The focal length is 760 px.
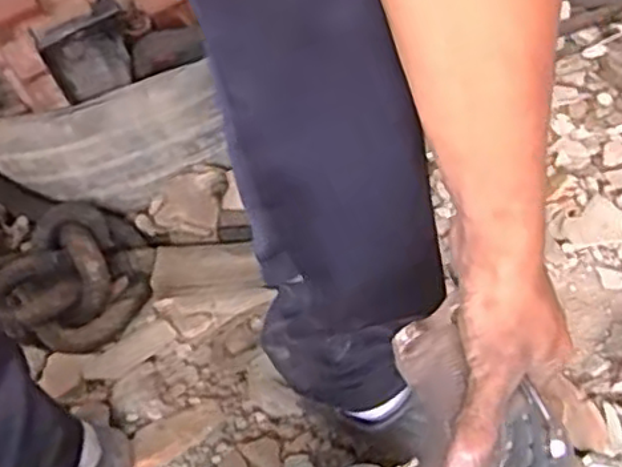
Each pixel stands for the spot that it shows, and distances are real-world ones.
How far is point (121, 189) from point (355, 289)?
53.0cm

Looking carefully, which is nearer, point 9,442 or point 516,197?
point 516,197

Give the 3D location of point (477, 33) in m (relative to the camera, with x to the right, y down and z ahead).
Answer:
(0.067, -0.080, 0.301)

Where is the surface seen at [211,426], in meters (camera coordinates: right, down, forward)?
(-0.089, 0.182, 0.751)

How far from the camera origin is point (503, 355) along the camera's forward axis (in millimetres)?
379

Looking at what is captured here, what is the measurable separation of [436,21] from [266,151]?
0.605 ft

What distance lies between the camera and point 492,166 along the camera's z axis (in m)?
0.35

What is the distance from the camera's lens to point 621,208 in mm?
867

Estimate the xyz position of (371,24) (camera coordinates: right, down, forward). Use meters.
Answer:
(0.030, -0.101, 0.370)

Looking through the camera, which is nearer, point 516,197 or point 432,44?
point 432,44

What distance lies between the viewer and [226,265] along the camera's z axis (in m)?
0.88

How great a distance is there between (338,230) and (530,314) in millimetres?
135

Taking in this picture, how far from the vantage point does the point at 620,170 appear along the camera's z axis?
0.93 metres

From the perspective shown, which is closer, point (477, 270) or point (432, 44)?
point (432, 44)

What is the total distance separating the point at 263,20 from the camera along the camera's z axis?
0.40 m

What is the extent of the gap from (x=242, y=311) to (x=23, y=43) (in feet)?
1.30

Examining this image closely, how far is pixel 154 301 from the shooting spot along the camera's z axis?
0.88 m

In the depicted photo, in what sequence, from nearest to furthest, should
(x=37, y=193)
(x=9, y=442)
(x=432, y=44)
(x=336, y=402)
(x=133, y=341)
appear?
(x=432, y=44)
(x=9, y=442)
(x=336, y=402)
(x=133, y=341)
(x=37, y=193)

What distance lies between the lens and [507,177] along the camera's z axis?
350 mm

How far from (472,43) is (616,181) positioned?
68.7cm

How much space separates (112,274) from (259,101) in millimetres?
488

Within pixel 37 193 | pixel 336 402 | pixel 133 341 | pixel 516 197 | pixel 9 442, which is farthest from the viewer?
pixel 37 193

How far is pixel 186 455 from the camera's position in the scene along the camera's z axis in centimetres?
73.2
